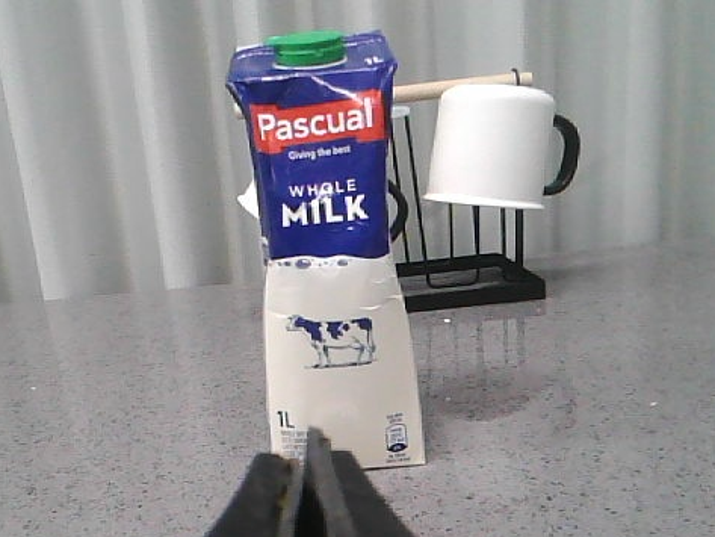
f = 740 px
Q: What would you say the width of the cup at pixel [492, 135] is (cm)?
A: about 8.6 centimetres
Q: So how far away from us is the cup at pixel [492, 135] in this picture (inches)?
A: about 21.7 inches
